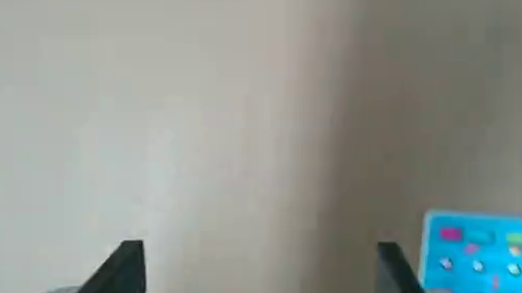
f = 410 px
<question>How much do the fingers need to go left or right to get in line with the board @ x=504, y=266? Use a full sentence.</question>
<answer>To be in line with the board, the fingertips should slide 233 mm right.</answer>
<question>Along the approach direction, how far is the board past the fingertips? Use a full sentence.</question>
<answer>Only counting the approach direction, the board is forward of the fingertip plane by 255 mm.</answer>
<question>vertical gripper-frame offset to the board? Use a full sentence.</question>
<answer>In the gripper frame, the board's up/down displacement from the approach line is 138 mm down.</answer>
